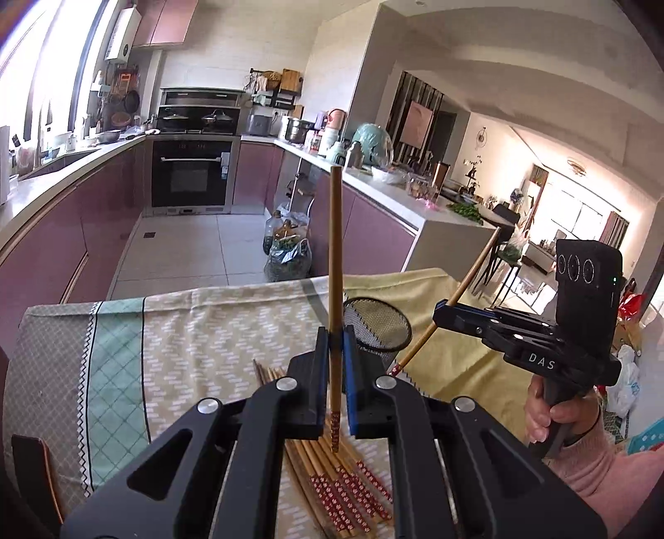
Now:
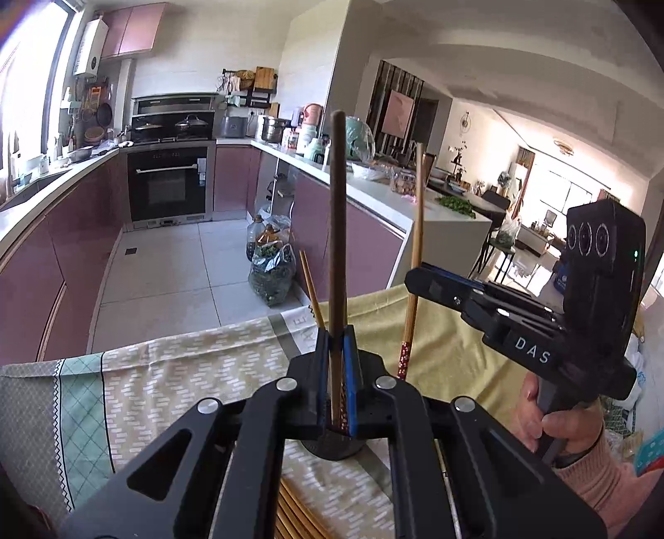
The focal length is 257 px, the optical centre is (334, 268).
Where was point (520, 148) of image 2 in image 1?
[534, 166]
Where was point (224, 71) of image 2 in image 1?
[252, 70]
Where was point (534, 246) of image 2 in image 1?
[541, 263]
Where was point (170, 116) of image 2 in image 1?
[197, 109]
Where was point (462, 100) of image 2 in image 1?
[480, 115]
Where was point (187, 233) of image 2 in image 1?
[206, 223]
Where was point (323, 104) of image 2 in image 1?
[346, 109]
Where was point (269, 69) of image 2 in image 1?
[295, 72]
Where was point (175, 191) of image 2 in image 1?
[197, 181]
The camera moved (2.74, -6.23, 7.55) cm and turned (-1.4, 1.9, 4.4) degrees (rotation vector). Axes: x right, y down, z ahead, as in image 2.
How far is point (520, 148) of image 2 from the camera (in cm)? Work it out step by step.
Same point in image 1: (534, 166)
Lens distortion: too large to triangulate
Estimated depth ≈ 502.9 cm
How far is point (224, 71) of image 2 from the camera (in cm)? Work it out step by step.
Same point in image 1: (252, 70)
Lens distortion: too large to triangulate
Estimated depth ≈ 186.6 cm
